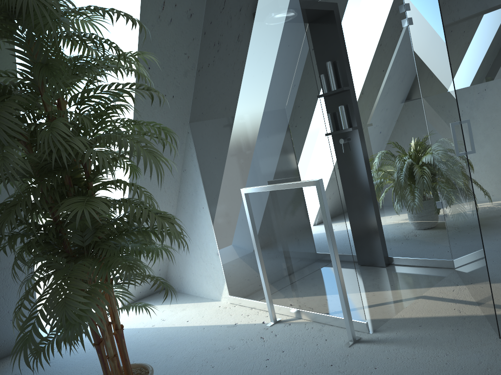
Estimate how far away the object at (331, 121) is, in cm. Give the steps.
Edges: (329, 113), (333, 132)
True size ≈ 14.7 cm
Size in pixels = √((333 - 329)² + (132 - 113)²) = 19 px
Focal length ≈ 430 px
Distance from the camera = focal length · true size / size in pixels = 430 · 14.7 / 19 = 332.7 cm
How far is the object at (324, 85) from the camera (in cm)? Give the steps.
Edges: (321, 74), (326, 93)
True size ≈ 14.8 cm
Size in pixels = √((326 - 321)² + (93 - 74)²) = 20 px
Distance from the camera = focal length · true size / size in pixels = 430 · 14.8 / 20 = 318.2 cm
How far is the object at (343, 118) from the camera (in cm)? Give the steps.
Edges: (341, 105), (346, 129)
True size ≈ 18.1 cm
Size in pixels = √((346 - 341)² + (129 - 105)²) = 25 px
Distance from the camera = focal length · true size / size in pixels = 430 · 18.1 / 25 = 311.3 cm
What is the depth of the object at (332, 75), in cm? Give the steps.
Edges: (328, 61), (335, 90)
True size ≈ 22.1 cm
Size in pixels = √((335 - 328)² + (90 - 61)²) = 30 px
Distance from the camera = focal length · true size / size in pixels = 430 · 22.1 / 30 = 316.8 cm
